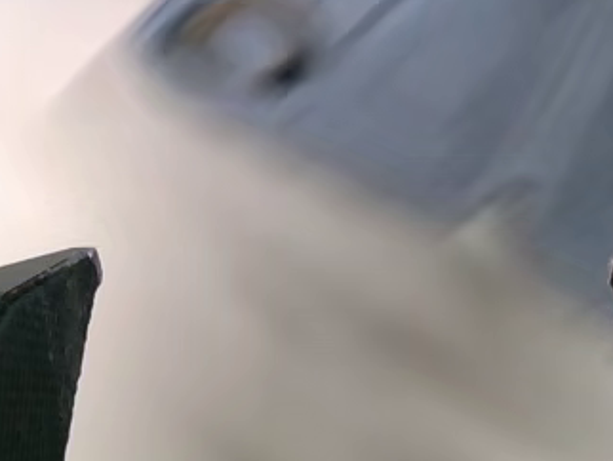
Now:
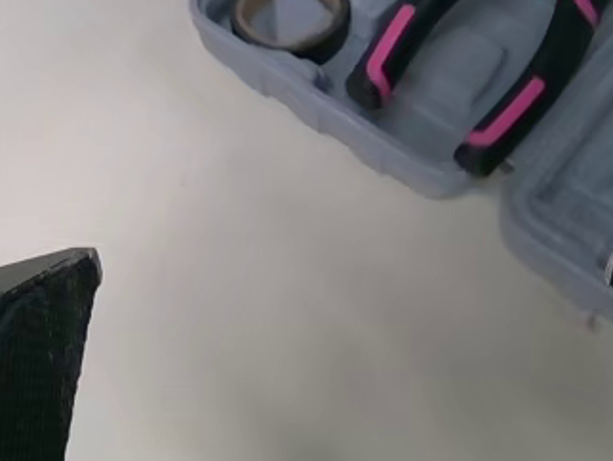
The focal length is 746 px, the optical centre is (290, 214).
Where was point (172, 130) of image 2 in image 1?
[129, 184]
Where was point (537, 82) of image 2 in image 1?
moved
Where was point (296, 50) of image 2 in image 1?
[256, 81]
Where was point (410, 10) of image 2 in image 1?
moved
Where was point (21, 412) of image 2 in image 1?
on the gripper
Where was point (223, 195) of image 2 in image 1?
[199, 253]
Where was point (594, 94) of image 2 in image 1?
[585, 101]
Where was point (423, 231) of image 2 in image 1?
[426, 269]
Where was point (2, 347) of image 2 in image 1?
on the gripper
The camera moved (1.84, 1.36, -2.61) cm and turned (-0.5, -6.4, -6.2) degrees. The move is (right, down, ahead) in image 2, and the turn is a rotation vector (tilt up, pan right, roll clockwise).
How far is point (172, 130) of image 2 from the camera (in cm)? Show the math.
Match in image 1: (129, 184)
Lens distortion: small
Corrected for the turn = (129, 184) rotated by (0.5, 6.4, 6.2) degrees = (219, 166)
Shift in x = 219 - 172 = 47 px
Pixels from centre = 219 - 290 = -71 px
Depth = (focal length * move right - pixels from centre * move ahead) / shift = (746 * 1.84 - (-71) * (-2.61)) / 47 = (1372.64 - 185.31) / 47 = 1187.33 / 47 = 25.3 cm
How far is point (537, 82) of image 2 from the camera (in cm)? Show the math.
Match in image 1: it moved, so can't triangulate
Estimated depth ~ 21.2 cm
